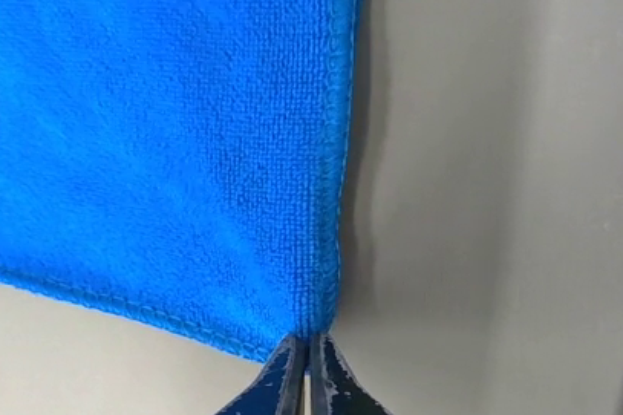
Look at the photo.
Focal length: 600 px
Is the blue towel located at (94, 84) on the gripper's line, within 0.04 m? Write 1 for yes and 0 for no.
0
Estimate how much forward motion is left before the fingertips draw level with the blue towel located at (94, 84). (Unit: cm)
5.3
